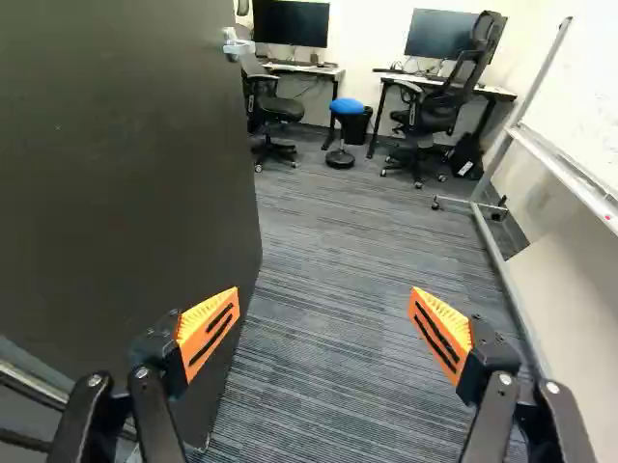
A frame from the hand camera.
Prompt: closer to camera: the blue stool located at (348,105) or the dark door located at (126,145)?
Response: Closer: the dark door

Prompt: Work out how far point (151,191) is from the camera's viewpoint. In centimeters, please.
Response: It's 40.3 centimeters away.

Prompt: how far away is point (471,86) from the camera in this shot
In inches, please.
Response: The depth is 67.3 inches.

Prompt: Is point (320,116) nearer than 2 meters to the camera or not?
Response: No

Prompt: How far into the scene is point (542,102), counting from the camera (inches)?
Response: Point (542,102) sits about 48.6 inches away.

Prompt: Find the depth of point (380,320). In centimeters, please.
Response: 115.0 centimeters.

